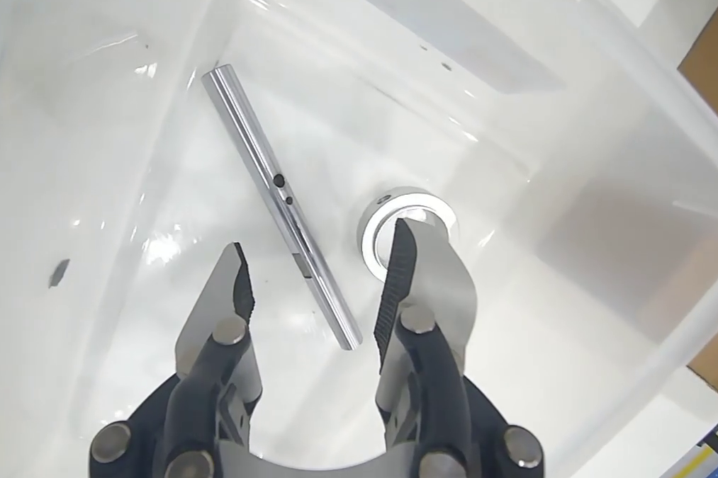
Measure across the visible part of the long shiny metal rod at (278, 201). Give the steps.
Physical span ≈ 16.6 cm
Opposite edges: (214, 68), (350, 350)
Apparent span = √((350 - 214)² + (350 - 68)²) = 313 px
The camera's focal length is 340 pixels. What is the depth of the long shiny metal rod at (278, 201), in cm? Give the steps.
Distance from the camera = focal length × physical span / apparent span = 340 × 16.6 / 313 = 18.0 cm
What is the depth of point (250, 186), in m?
0.166
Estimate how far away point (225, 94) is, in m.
0.148
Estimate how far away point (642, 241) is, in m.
0.198
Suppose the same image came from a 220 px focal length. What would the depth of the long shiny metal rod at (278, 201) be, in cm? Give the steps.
Distance from the camera = focal length × physical span / apparent span = 220 × 16.6 / 313 = 11.7 cm
